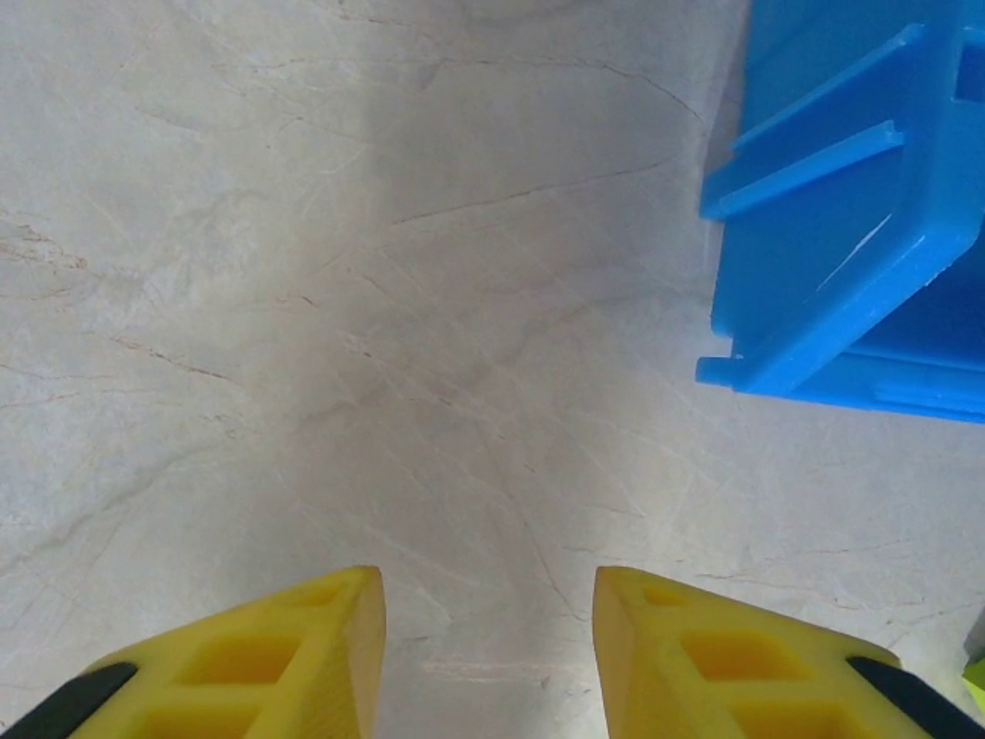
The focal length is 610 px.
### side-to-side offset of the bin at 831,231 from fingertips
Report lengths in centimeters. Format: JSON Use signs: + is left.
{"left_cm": -8.5}

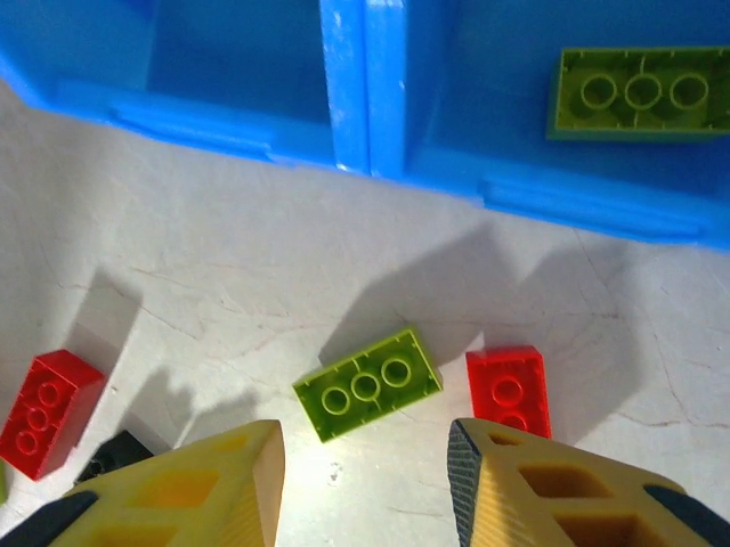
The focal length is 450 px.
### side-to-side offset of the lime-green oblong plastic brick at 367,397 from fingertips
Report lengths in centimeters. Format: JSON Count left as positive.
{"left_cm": -0.2}

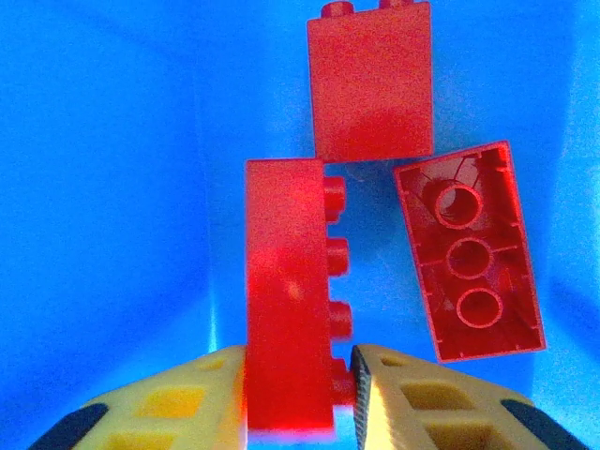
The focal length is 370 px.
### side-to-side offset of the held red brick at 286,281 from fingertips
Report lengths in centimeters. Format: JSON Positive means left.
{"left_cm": 0.3}

